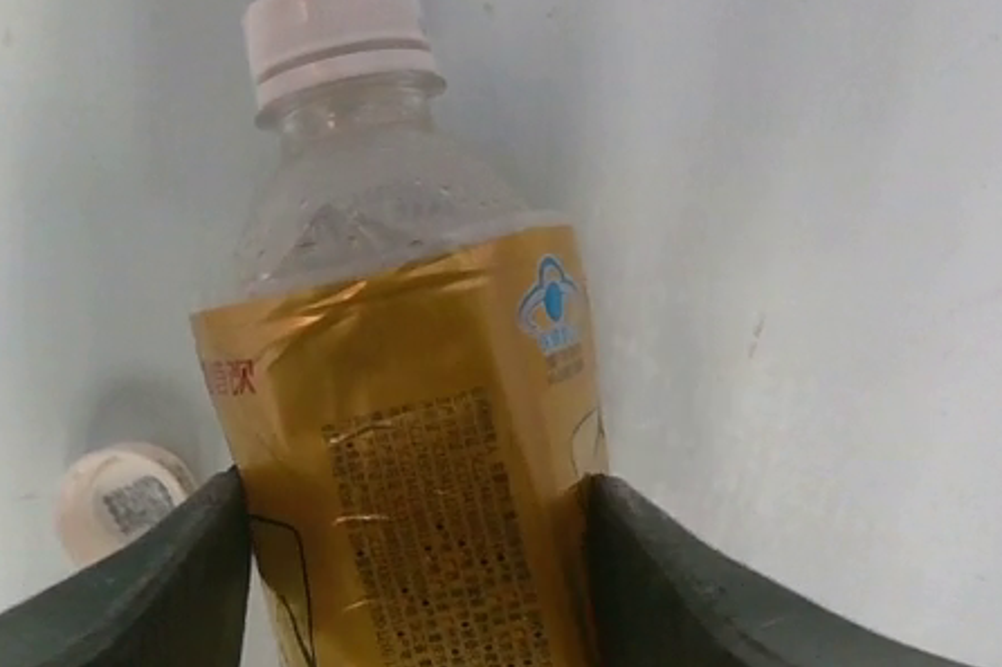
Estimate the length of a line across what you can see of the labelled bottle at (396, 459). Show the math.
Actual size ≈ 5.7 cm
Endpoints: (244, 476), (604, 436)
Size in pixels = √((604 - 244)² + (476 - 436)²) = 362 px
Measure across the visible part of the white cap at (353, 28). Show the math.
Actual size ≈ 2.8 cm
Endpoints: (249, 50), (418, 15)
Size in pixels = √((418 - 249)² + (50 - 15)²) = 173 px
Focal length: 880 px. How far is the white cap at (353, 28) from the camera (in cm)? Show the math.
Depth = focal length · actual size / size in pixels = 880 · 2.8 / 173 = 14.2 cm
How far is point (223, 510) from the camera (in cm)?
12.5
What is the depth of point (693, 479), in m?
0.19
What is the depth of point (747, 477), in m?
0.19
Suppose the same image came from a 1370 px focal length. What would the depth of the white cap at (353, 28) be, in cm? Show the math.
Depth = focal length · actual size / size in pixels = 1370 · 2.8 / 173 = 22.2 cm
